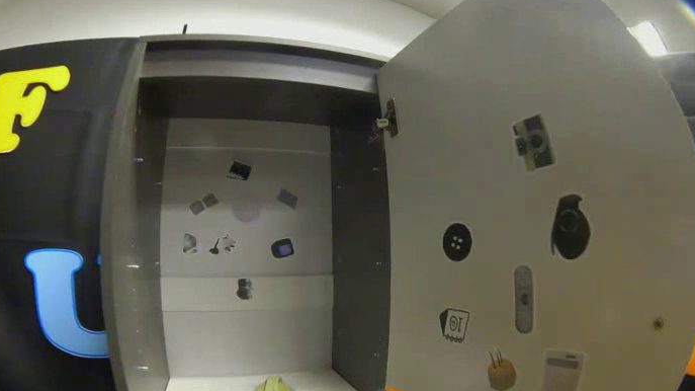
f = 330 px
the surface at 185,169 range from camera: 23 in.
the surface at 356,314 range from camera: 20 in.
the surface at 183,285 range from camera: 21 in.
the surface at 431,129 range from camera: 14 in.
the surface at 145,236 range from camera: 16 in.
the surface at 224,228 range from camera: 23 in.
